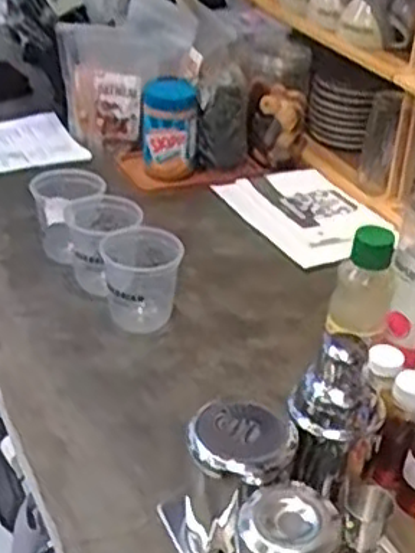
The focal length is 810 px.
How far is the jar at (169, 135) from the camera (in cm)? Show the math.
Edges: (169, 77), (169, 181)
True size ~ 14.4 cm
Apparent size = 181 - 77 = 104 px
Distance = focal length * true size / apparent size = 810 * 14.4 / 104 = 112.2 cm
